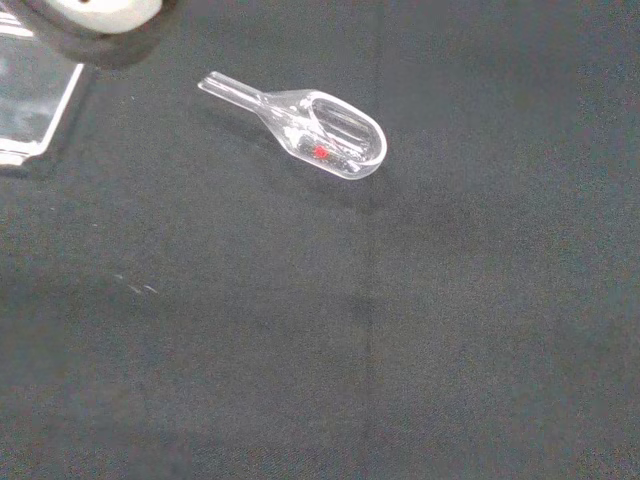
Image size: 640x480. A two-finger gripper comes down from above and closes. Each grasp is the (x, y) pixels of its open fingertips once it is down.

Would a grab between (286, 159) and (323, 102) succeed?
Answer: Yes

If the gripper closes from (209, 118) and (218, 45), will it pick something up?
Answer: No

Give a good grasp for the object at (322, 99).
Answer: [[239, 132], [273, 88]]

